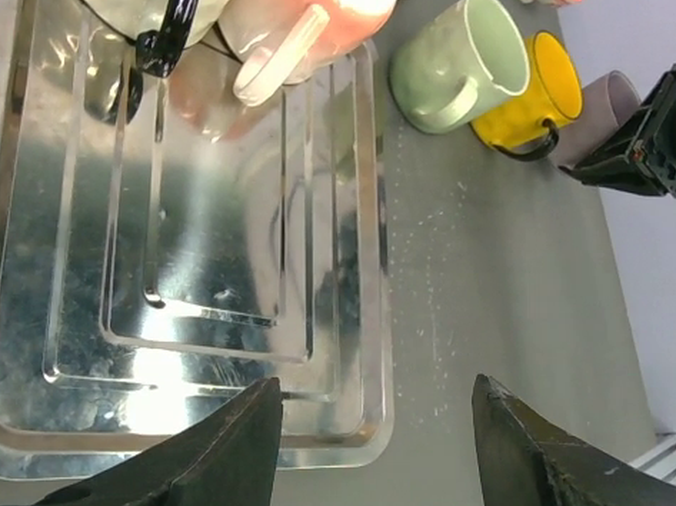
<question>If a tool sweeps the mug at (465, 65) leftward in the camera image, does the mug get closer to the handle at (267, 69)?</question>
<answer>yes</answer>
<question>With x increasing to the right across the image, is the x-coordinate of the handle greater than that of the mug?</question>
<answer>no</answer>
